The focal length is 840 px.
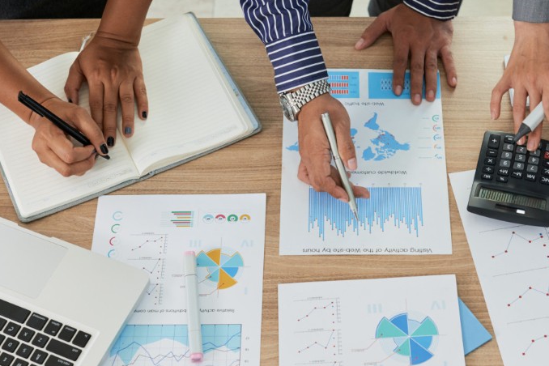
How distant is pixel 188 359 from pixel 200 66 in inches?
18.8

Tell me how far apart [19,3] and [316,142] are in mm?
691

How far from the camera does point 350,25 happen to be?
1.38 m

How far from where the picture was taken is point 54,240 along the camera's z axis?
1.14m

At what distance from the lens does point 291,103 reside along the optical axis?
1217 mm

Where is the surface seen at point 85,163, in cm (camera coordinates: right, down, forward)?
(-26, -3, 121)

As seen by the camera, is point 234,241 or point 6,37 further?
point 6,37

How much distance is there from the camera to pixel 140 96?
128cm

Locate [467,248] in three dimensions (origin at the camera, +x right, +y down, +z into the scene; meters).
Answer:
(0.26, 0.09, 1.11)

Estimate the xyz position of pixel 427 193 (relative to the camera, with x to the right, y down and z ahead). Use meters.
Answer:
(0.21, 0.01, 1.17)

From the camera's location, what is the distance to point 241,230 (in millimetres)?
1152

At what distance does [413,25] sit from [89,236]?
1.90 feet

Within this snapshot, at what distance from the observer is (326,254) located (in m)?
1.12

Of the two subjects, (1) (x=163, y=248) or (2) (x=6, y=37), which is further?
(2) (x=6, y=37)

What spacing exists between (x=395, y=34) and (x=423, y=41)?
49 millimetres

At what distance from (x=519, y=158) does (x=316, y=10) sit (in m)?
0.73

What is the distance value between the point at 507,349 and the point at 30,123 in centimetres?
74

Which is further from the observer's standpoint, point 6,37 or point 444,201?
point 6,37

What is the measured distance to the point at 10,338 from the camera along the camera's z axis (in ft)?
3.48

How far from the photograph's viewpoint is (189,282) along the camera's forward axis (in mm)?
1097

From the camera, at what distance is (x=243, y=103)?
1268mm
